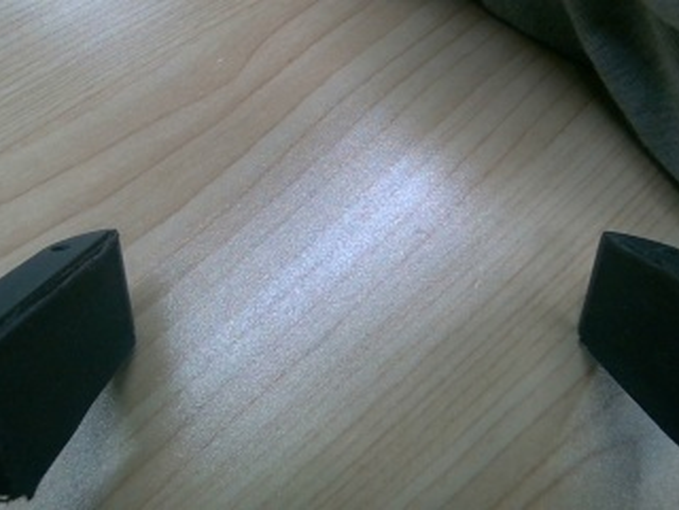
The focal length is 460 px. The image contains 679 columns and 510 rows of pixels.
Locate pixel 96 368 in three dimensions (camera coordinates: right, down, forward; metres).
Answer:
(-0.039, 0.018, 0.073)

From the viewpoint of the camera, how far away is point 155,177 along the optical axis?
10.9 centimetres

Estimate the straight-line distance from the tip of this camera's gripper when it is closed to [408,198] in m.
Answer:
0.018

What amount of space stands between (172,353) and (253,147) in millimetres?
52

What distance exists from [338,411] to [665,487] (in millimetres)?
64

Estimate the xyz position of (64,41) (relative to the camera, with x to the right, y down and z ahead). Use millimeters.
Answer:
(-76, -59, 125)

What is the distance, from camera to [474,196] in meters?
0.110

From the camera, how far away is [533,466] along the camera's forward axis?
0.089 m

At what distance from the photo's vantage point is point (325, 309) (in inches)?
3.89

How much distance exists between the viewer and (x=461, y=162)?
114mm

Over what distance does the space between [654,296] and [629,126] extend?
0.067m

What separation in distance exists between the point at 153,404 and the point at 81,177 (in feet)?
0.189

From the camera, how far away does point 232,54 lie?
0.408ft

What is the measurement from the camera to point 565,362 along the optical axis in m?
0.097

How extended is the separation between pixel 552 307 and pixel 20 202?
0.405 feet

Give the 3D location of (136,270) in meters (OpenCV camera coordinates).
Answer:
(-0.045, 0.004, 0.100)

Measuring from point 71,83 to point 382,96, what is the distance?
0.270 feet

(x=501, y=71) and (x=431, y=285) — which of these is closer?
(x=431, y=285)

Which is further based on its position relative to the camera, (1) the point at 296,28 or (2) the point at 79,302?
(1) the point at 296,28

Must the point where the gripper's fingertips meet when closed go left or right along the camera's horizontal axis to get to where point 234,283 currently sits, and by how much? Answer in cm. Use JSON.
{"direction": "left", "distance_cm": 3.0}

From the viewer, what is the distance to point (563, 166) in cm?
11.5

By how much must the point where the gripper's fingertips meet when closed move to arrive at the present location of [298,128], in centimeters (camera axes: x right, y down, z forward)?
(-1.7, -3.4, 0.4)

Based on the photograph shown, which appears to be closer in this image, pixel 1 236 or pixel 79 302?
pixel 79 302

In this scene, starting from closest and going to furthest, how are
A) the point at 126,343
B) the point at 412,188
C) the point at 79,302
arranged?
the point at 79,302, the point at 126,343, the point at 412,188

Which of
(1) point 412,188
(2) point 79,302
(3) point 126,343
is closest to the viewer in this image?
(2) point 79,302

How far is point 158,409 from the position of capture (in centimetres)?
9.0

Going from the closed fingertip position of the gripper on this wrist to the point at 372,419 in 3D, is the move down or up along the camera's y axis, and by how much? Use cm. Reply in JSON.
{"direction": "down", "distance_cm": 3.0}
